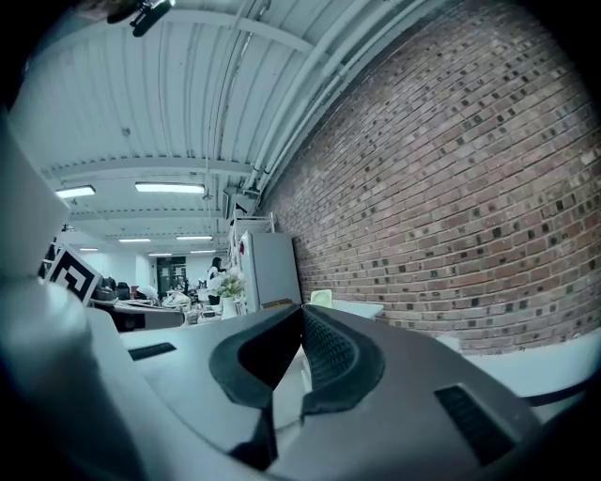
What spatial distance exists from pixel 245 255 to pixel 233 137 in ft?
5.542

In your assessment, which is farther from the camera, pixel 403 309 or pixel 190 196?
pixel 190 196

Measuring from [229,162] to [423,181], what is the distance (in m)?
2.604

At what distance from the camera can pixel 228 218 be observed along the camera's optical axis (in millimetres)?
3402

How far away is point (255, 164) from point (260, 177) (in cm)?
50.1

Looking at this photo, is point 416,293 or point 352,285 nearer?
point 416,293

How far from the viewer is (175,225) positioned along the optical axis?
10.887 feet

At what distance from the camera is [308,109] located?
121.5cm

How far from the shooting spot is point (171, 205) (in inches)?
111.79

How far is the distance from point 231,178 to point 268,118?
147.5cm

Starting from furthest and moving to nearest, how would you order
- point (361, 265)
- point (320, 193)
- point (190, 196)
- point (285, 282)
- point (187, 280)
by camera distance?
point (187, 280) → point (190, 196) → point (285, 282) → point (320, 193) → point (361, 265)

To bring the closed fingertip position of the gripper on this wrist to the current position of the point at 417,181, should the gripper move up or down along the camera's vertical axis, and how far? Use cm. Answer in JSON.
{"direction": "up", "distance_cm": 36.5}

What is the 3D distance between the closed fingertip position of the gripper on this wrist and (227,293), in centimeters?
69.1

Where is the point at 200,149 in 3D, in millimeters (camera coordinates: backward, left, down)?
(-1727, 1588, -1362)

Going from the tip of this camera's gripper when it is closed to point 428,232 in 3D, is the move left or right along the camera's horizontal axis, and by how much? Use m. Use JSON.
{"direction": "right", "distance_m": 0.679}

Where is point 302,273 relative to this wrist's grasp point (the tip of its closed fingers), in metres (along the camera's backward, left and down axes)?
(-1.586, -0.009, 0.389)

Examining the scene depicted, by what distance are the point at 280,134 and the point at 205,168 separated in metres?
1.299

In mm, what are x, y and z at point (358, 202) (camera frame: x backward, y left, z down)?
(-1006, -414, -261)

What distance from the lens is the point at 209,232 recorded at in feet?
12.915

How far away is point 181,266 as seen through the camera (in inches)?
131.27

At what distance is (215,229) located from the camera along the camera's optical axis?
3.799m

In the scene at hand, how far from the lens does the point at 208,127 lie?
143.0 cm

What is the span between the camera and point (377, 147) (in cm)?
82.0

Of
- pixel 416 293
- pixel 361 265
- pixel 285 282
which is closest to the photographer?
pixel 416 293

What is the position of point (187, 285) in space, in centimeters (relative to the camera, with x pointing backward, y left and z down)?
(-327.1, 325.8, 134.9)

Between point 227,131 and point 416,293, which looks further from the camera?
point 227,131

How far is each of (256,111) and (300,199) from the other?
1280 millimetres
